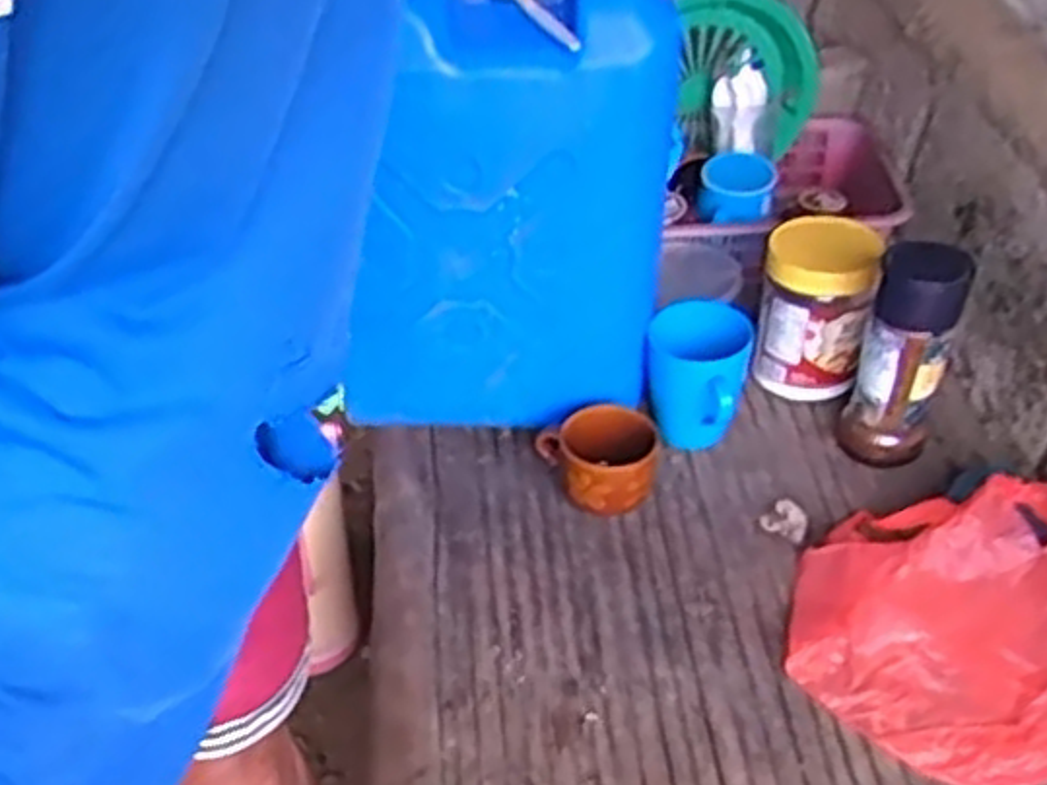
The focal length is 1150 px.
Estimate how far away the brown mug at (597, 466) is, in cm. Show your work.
Opposite edges: (535, 447), (660, 447)
Actual size: about 10.7 cm
Size in the image = 660 - 535 = 125 px
Distance from the camera = focal length * actual size / size in the image = 1150 * 10.7 / 125 = 98.4 cm
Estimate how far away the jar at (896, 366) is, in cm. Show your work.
Opposite edges: (936, 241), (873, 467)
Actual size: about 19.5 cm
Size in the image = sqrt((936 - 873)^2 + (467 - 241)^2) = 235 px
Distance from the camera = focal length * actual size / size in the image = 1150 * 19.5 / 235 = 95.4 cm
